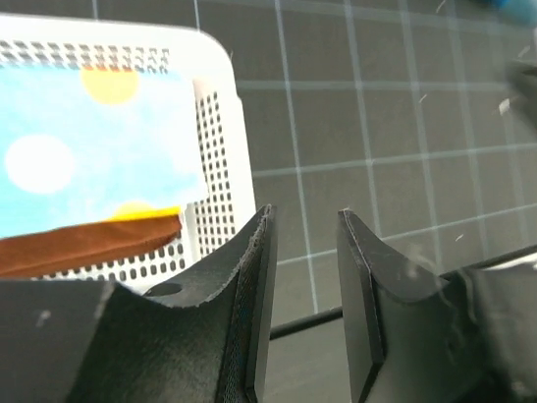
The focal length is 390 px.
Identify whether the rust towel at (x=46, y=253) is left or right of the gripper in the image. left
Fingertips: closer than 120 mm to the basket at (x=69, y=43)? no
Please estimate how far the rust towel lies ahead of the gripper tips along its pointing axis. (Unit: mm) 77
